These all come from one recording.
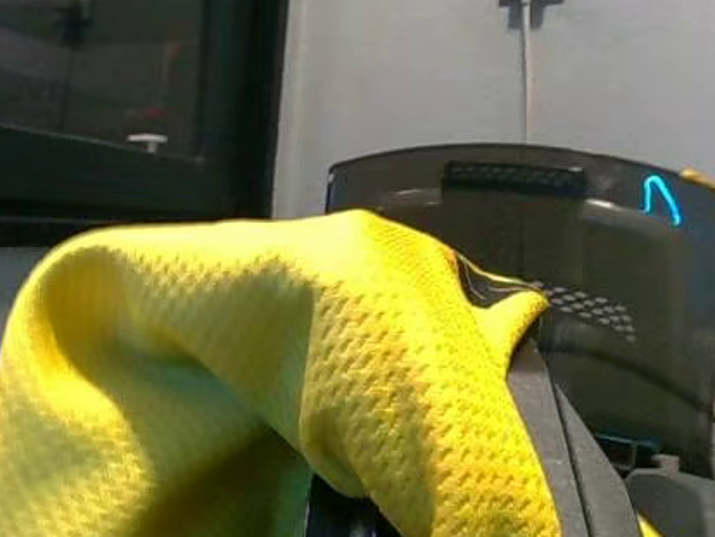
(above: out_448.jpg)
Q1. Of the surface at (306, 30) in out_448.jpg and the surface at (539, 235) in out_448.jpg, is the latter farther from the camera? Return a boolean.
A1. False

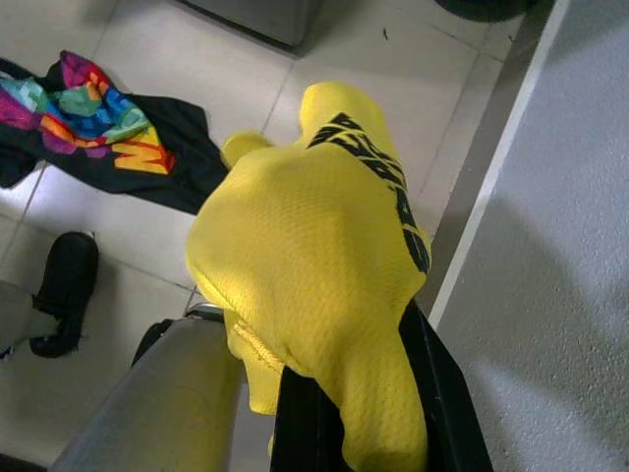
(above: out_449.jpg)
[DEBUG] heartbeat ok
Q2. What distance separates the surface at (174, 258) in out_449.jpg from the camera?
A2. 63.4 cm

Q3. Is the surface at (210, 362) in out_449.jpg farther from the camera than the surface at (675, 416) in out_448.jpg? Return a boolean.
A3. False

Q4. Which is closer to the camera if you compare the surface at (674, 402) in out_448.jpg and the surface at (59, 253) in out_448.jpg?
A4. The surface at (59, 253) in out_448.jpg

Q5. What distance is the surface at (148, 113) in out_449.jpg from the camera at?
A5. 61.1 cm

